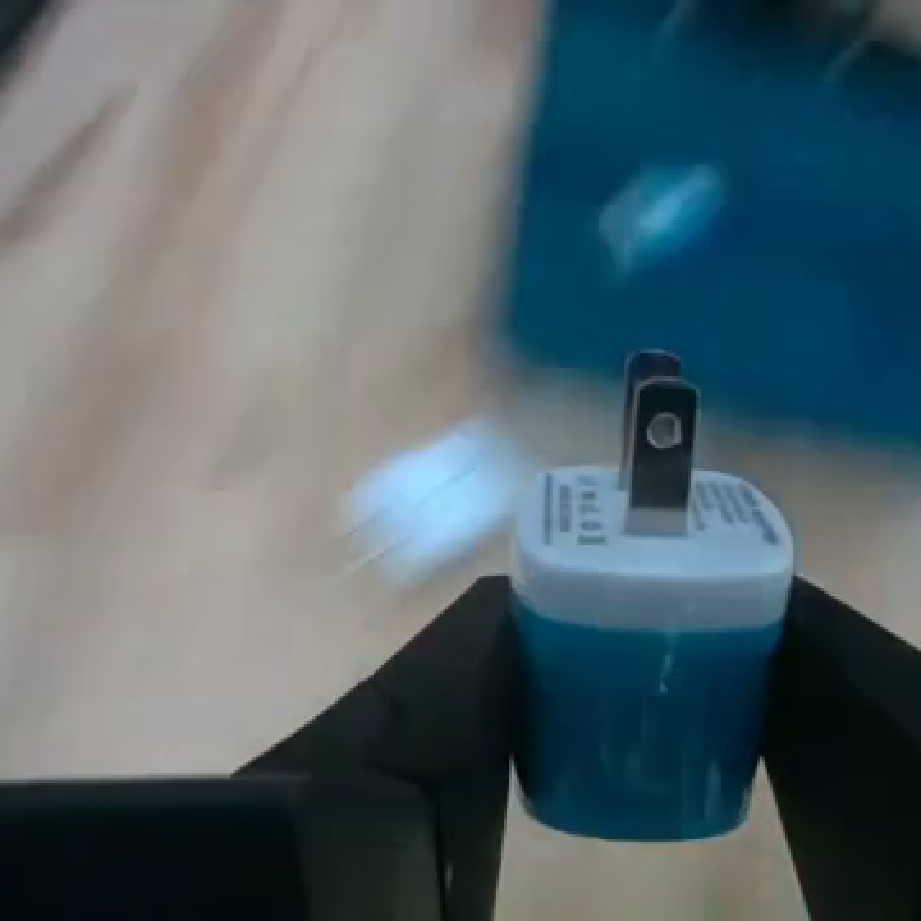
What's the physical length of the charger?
5.7 centimetres.
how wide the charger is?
3.0 centimetres.
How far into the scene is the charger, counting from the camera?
9.4 centimetres.
